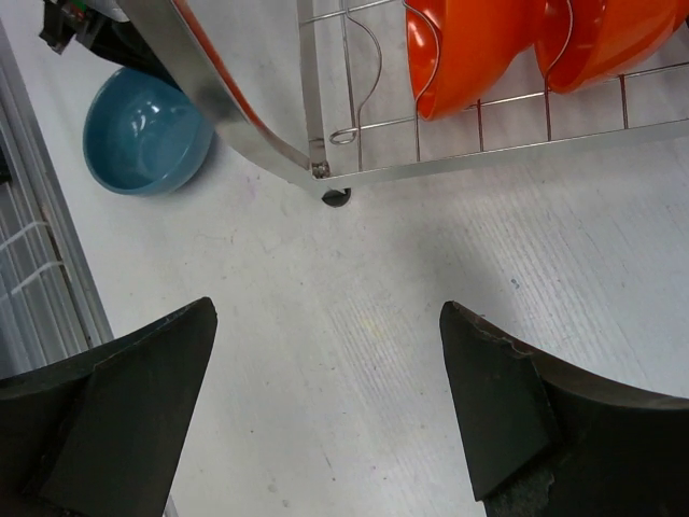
- What sign is the orange bowls at column 474, row 49's horizontal offset from centre if rightward counts as positive, positive or negative?
A. positive
B. negative
- A.
- Should a rope on the orange bowls at column 474, row 49 be pulled rightwards to centre it in the frame?
A. yes
B. no
- B.
